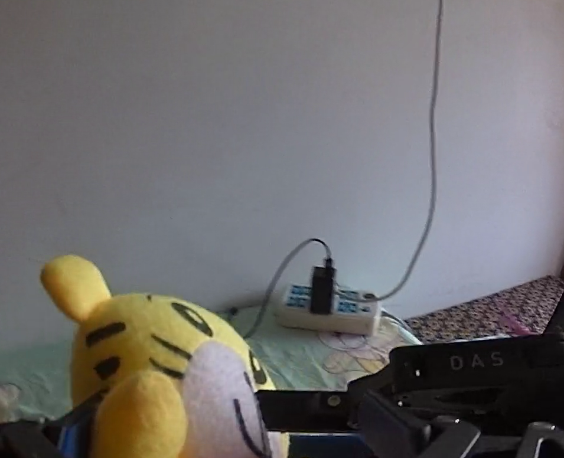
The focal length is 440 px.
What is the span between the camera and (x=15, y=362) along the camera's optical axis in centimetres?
55.4

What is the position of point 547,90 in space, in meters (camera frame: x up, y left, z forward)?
(0.393, -0.710, 0.985)

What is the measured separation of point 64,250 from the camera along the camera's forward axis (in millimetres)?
585

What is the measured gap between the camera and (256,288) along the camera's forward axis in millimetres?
758

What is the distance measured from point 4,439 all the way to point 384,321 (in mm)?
692

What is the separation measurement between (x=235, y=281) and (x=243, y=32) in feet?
1.324

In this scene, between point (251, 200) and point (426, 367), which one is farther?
point (251, 200)

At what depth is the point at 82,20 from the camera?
502 millimetres

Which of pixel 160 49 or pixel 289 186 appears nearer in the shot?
pixel 160 49

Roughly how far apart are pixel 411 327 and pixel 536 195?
0.546m

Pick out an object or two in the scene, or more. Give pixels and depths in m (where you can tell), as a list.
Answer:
- white power strip (342, 323): 0.680 m
- plain grey wall (116, 102): 0.561 m
- plush tiger (169, 403)

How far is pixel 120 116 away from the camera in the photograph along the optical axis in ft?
1.871

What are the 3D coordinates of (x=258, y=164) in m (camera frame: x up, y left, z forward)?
(0.102, 0.036, 0.691)

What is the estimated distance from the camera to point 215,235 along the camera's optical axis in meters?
0.692

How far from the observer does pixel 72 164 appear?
1.830ft

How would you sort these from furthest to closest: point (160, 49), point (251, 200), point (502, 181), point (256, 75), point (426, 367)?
1. point (502, 181)
2. point (251, 200)
3. point (256, 75)
4. point (160, 49)
5. point (426, 367)

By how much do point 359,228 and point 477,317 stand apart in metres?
0.424

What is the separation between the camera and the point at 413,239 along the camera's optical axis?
897 millimetres
